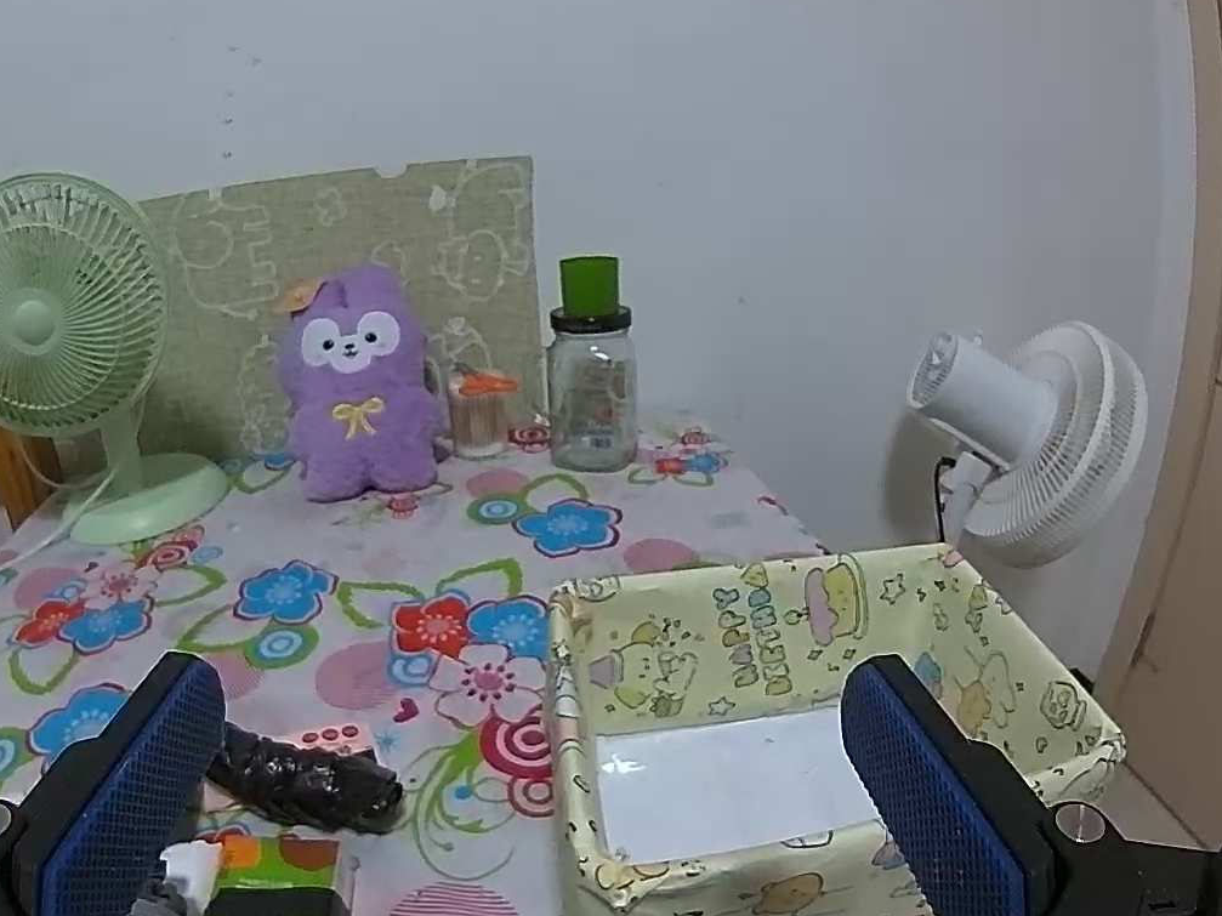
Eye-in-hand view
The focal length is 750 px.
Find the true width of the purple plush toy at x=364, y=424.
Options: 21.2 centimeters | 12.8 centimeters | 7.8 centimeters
12.8 centimeters
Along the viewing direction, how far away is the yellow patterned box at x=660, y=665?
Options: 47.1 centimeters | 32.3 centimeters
32.3 centimeters
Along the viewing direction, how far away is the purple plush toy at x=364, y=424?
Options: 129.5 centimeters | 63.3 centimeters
63.3 centimeters
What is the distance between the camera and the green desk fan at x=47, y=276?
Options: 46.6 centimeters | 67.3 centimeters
46.6 centimeters
